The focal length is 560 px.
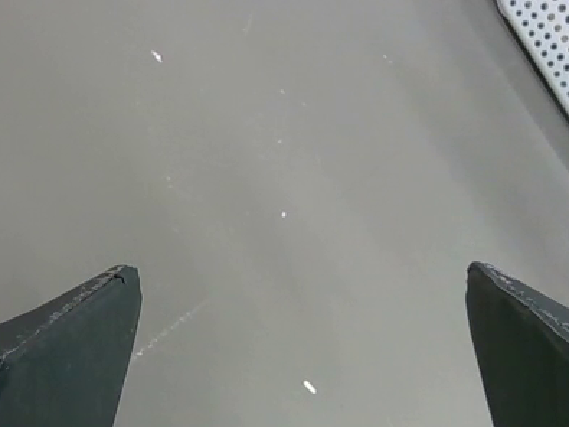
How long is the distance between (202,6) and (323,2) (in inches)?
4.01

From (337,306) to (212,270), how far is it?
75 mm

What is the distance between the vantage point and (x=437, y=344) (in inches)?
13.15

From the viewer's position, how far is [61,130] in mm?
253

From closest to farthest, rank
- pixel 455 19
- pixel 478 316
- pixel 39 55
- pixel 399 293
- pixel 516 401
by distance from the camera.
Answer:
pixel 516 401 → pixel 478 316 → pixel 39 55 → pixel 399 293 → pixel 455 19

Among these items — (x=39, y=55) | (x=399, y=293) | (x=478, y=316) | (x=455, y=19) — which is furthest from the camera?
(x=455, y=19)

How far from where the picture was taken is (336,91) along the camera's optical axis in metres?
0.364

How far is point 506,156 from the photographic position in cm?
45.0

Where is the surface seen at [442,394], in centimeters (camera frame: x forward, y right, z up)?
(32.2, 9.1, -10.4)

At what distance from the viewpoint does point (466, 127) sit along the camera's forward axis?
1.419ft

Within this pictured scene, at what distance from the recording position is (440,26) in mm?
464

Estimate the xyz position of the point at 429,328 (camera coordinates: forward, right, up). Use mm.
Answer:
(334, 87, -68)

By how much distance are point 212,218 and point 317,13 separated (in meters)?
0.182

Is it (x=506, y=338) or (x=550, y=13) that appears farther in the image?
(x=550, y=13)

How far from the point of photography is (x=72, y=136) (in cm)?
25.5

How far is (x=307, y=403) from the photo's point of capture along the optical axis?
0.895 feet

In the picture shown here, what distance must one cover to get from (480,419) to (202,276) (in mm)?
192

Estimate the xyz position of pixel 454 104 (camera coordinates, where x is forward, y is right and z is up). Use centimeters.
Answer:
(43.4, 13.3, 8.5)

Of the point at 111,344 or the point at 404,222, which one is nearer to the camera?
the point at 111,344

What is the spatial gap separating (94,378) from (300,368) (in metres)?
0.169

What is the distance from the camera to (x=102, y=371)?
4.92 inches

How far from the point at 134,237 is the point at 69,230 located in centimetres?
2.8
